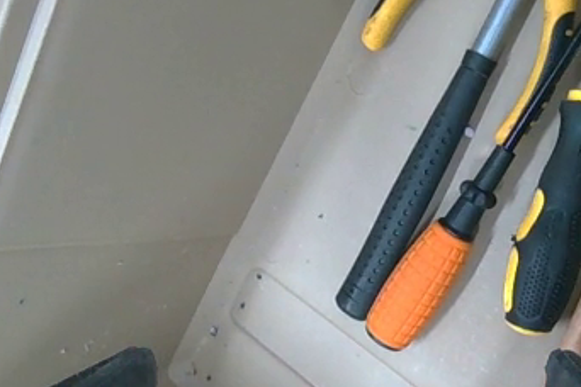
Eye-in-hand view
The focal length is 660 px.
If the camera swivels sideways, in which direction, right or left, does the orange handle get centred before it is lost? right
If the orange handle were pushed to the right in the image, would it end up nearer the photo's centre? no
